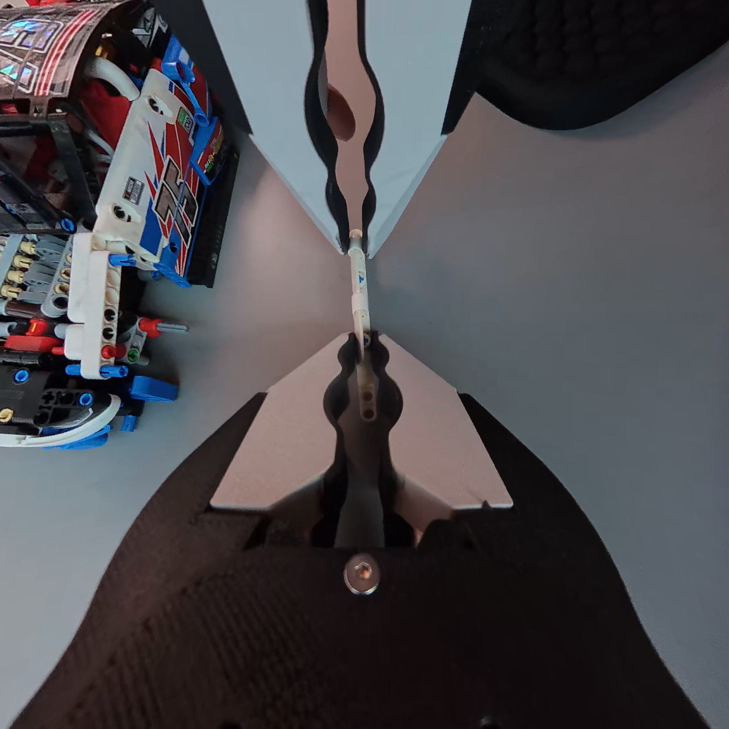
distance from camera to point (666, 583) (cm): 11.9
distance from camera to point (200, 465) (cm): 7.2
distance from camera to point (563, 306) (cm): 15.4
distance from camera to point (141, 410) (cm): 15.3
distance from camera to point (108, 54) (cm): 14.2
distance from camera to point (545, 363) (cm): 14.7
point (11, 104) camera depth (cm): 12.4
